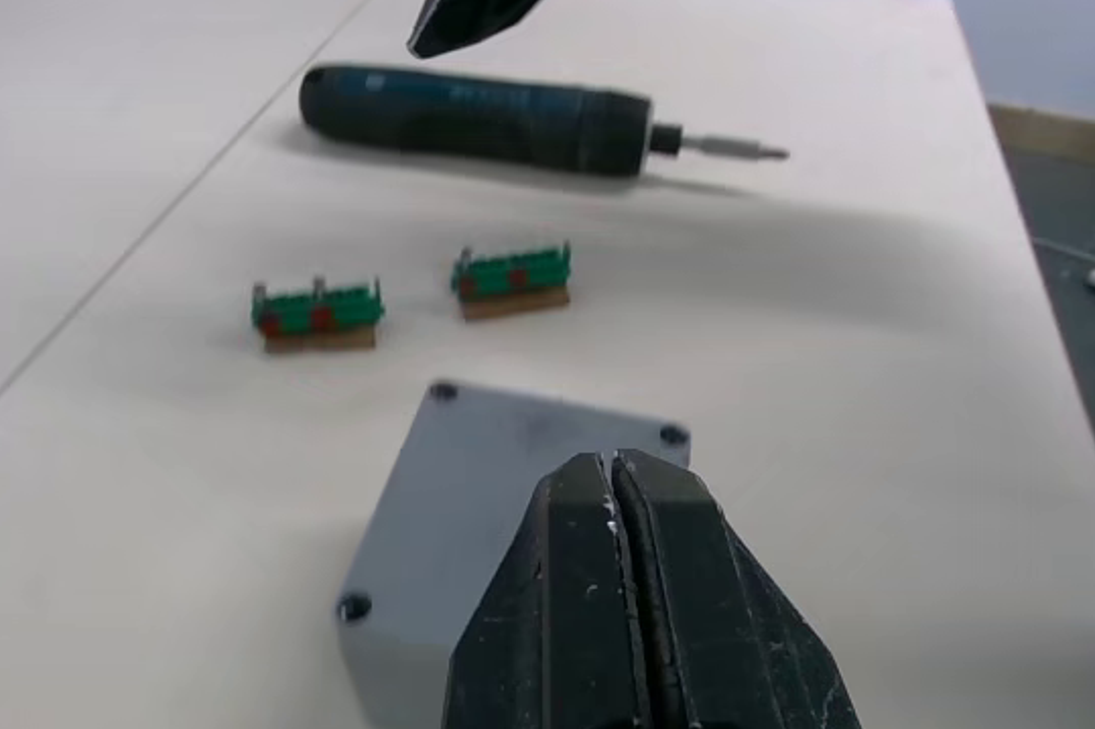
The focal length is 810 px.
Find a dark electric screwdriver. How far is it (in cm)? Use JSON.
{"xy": [551, 126], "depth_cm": 38.4}
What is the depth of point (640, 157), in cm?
39.1
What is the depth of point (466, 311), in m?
0.326
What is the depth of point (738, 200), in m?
0.397
